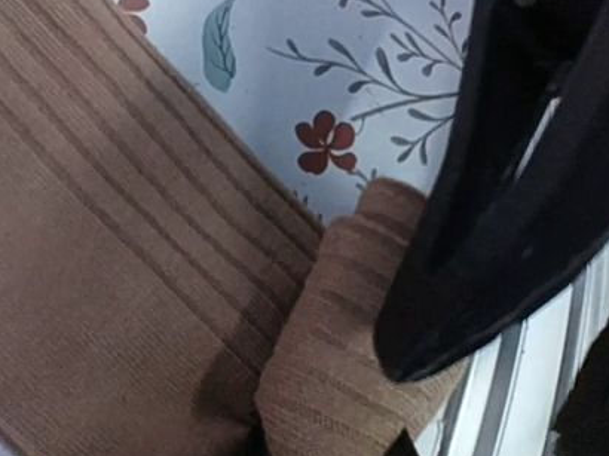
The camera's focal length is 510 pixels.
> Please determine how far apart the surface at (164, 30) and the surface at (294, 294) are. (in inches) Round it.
3 in
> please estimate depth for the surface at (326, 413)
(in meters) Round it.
The camera is 0.08 m from the surface at (326, 413).
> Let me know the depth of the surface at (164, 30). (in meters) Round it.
0.12 m from the camera.
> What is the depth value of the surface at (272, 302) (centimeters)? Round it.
Roughly 11 cm.
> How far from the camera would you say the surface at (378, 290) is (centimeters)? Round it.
It's about 8 cm away.
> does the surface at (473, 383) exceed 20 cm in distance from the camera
no
